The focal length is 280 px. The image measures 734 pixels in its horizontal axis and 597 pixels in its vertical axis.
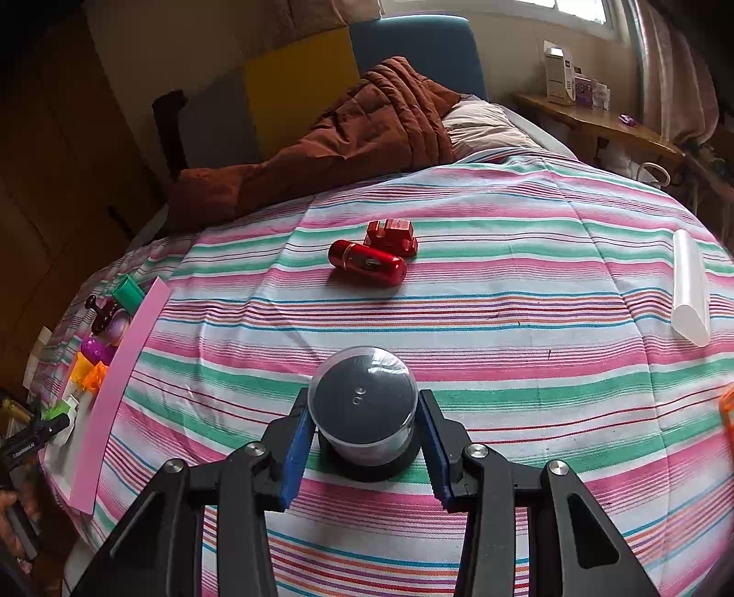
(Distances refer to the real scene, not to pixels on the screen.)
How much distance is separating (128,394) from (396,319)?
0.929ft

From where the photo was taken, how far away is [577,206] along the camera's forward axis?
23.9cm

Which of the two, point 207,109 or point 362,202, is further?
point 207,109

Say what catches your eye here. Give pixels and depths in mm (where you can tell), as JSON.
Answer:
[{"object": "red block", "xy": [392, 236], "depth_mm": 234}, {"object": "red cylinder", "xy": [367, 263], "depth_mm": 225}, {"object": "white tube", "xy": [690, 287]}, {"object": "clear-capped black round container", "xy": [363, 409]}, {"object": "brown quilt", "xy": [349, 138], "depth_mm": 359}]

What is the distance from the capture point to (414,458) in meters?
0.139

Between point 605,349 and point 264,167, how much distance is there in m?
0.455

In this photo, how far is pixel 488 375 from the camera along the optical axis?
0.530 feet

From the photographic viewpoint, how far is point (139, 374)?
227 millimetres

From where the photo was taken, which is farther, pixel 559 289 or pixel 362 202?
pixel 362 202

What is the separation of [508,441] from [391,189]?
11.65 inches

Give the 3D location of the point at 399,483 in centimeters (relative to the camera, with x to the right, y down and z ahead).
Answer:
(1.8, 8.7, 13.3)

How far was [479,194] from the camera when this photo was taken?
279mm

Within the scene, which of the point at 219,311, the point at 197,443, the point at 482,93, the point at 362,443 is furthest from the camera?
the point at 482,93

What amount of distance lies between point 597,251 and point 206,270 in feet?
1.455

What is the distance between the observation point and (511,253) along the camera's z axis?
21.9 cm

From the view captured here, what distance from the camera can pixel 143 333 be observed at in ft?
0.831

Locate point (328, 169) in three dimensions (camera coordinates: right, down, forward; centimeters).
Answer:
(-5.0, -20.8, 34.5)

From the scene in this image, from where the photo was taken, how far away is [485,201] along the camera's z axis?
27.1 centimetres
